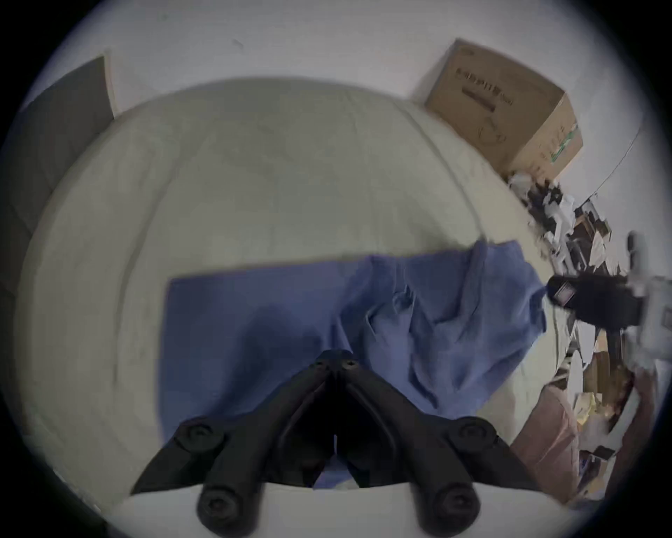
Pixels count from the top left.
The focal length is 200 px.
* **point (x=296, y=126) distance to camera:** 285 millimeters.
* **point (x=274, y=142) distance to camera:** 248 millimeters.
* **point (x=426, y=383) distance to camera:** 138 millimeters.
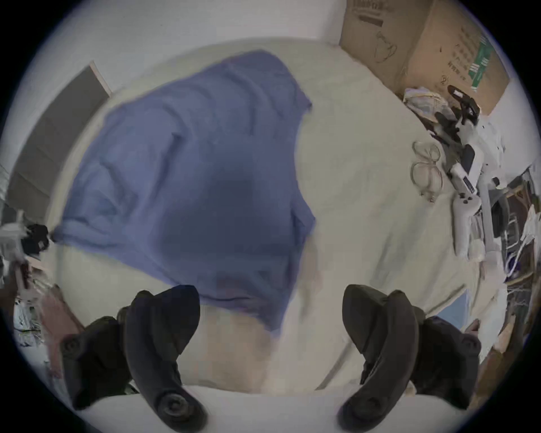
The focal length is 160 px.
* **point (x=337, y=211) distance to camera:** 165 millimeters.
* **point (x=191, y=141) distance to camera:** 197 millimeters.
* **point (x=286, y=251) distance to camera:** 152 millimeters.
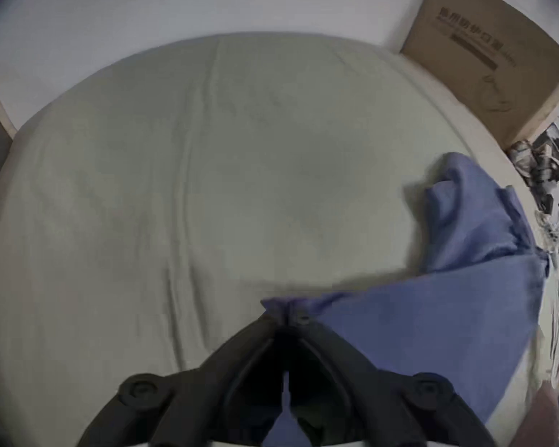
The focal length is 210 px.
* **point (x=209, y=180) distance to camera:** 172 millimeters.
* **point (x=382, y=219) distance to camera:** 176 millimeters.
* **point (x=271, y=189) distance to camera:** 175 millimeters.
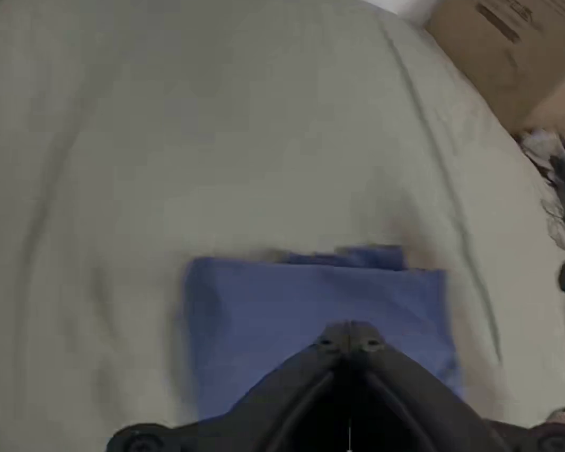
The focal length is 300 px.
* **point (x=202, y=401) distance to camera:** 192 millimeters.
* **point (x=443, y=6) distance to camera:** 779 millimeters.
* **point (x=406, y=183) distance to camera:** 368 millimeters.
